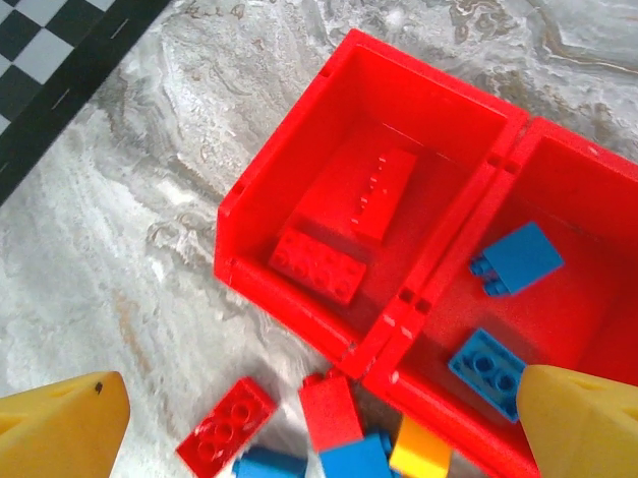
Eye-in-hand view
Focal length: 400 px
Which has the larger distance to the camera, the spot at (x=495, y=226) or the spot at (x=541, y=438)?
The spot at (x=495, y=226)
Estimate the distance from the camera to the spot at (x=94, y=334). A rough figure will do. Say it as you would aloud.
Thirty-one centimetres
The spot at (x=400, y=334) or the spot at (x=328, y=240): which one is farther away from the camera?
The spot at (x=328, y=240)
Guess how far the spot at (x=315, y=22) is from the lens. A rough figure will do. Say it as you would aloud.
Thirty-four centimetres
Say the depth of the spot at (x=257, y=410). A rough figure will do. Say it as you would aloud.
Twenty-six centimetres
I want to know how far the spot at (x=495, y=226) is from the spot at (x=400, y=334). A rough figure will do. Say it as you would aloud.
Thirteen centimetres
how far apart the spot at (x=328, y=240) and the spot at (x=257, y=410)
A rough figure will do. Say it as you would aloud.
Thirteen centimetres
